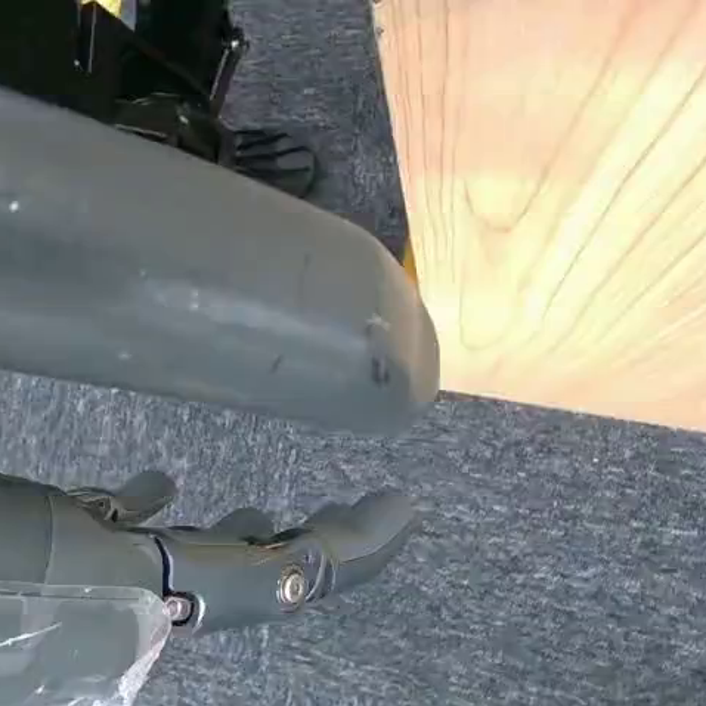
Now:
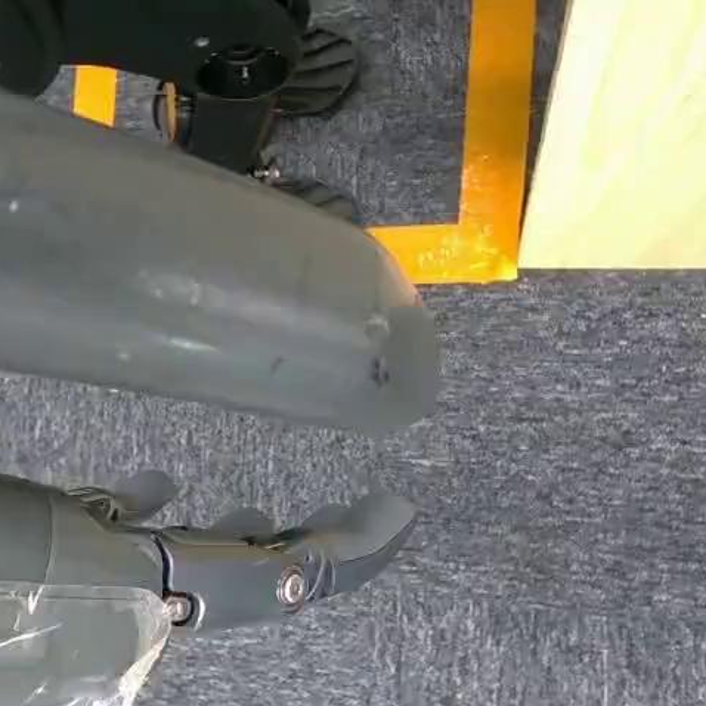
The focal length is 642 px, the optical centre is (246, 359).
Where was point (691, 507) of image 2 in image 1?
[564, 637]
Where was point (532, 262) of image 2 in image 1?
[450, 385]
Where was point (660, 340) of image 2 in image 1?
[555, 477]
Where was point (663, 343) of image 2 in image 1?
[557, 480]
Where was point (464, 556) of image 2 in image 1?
[355, 654]
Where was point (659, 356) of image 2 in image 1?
[552, 492]
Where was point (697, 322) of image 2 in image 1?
[589, 465]
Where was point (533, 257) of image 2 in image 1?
[448, 386]
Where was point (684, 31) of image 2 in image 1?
[515, 305]
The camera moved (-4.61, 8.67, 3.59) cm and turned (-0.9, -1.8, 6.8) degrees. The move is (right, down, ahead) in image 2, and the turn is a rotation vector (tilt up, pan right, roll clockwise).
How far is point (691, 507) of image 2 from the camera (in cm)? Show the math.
Same point in image 1: (564, 637)
Lens distortion: small
Without the rotation = (564, 637) rotated by (0.9, 1.8, -6.8) degrees = (618, 589)
Parallax in y = 589 - 507 = 82 px
Pixels from centre = 589 - 359 = 230 px
Depth = (focal length * move down - pixels from centre * move ahead) / parallax = (642 * 8.67 - 230 * 3.59) / 82 = (5566.14 - 825.7) / 82 = 4740.44 / 82 = 57.8 cm
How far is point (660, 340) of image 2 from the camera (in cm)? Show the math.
Same point in image 1: (555, 477)
Lens distortion: small
Without the rotation = (555, 477) rotated by (0.9, 1.8, -6.8) degrees = (591, 429)
Parallax in y = 429 - 340 = 89 px
Pixels from centre = 429 - 359 = 70 px
Depth = (focal length * move down - pixels from centre * move ahead) / parallax = (642 * 8.67 - 70 * 3.59) / 89 = (5566.14 - 251.3) / 89 = 5314.84 / 89 = 59.7 cm
